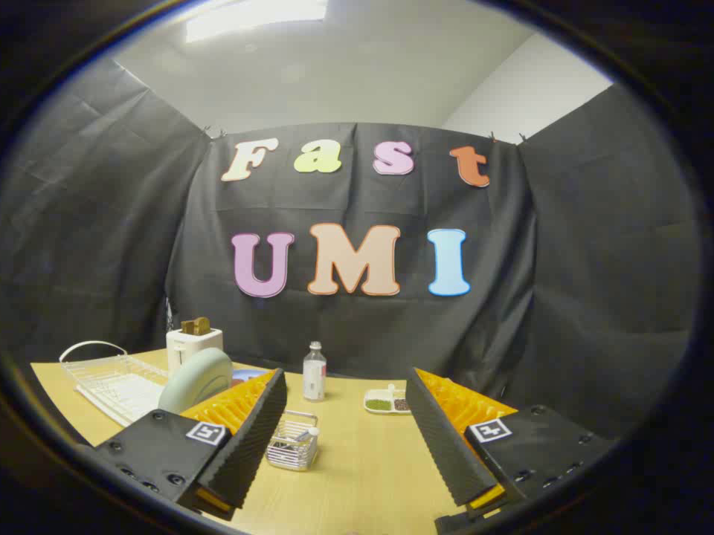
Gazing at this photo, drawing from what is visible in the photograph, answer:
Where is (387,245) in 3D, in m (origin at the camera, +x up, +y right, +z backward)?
(0.103, 0.126, -0.987)

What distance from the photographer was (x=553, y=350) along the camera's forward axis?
59.0cm

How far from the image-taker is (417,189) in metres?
1.030

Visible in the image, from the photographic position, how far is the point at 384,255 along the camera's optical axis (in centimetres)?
97.8

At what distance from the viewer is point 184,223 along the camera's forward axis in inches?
39.84

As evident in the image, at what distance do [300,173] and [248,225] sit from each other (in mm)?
387

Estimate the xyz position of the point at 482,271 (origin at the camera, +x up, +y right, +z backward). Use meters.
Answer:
(-0.014, 0.495, -0.874)

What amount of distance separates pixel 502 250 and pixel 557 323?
39.8 centimetres

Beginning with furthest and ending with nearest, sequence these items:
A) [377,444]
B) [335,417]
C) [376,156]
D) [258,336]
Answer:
[376,156] → [258,336] → [335,417] → [377,444]

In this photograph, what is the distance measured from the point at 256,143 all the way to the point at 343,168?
1.959 ft

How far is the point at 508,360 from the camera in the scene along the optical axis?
2.433 feet

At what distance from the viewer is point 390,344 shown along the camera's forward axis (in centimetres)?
88.7

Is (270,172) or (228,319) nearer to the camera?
(228,319)

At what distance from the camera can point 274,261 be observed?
1.015 metres

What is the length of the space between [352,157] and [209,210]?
0.793 m

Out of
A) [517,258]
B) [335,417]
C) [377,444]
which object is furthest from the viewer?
[517,258]

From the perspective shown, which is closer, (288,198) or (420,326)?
(420,326)

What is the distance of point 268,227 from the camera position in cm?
104.9

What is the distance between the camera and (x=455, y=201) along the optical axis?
3.253ft

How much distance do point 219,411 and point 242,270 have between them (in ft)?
3.433

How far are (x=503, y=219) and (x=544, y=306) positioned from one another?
450mm

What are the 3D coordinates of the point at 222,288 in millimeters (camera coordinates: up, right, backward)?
(-107, -625, -1004)

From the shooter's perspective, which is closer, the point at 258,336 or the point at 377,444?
the point at 377,444
